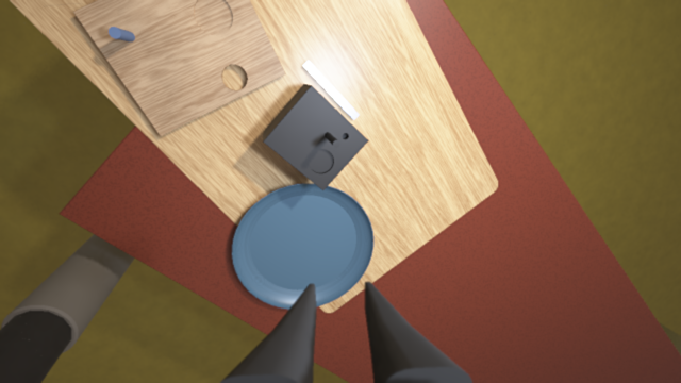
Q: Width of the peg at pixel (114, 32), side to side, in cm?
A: approx. 1 cm
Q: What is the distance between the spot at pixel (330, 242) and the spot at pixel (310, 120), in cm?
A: approx. 22 cm
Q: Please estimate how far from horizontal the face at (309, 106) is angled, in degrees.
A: approx. 0 degrees
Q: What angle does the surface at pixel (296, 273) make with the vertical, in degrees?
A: approx. 90 degrees
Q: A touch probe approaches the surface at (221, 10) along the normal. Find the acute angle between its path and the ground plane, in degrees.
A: approx. 89 degrees
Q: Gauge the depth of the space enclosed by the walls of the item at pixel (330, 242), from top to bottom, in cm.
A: approx. 2 cm
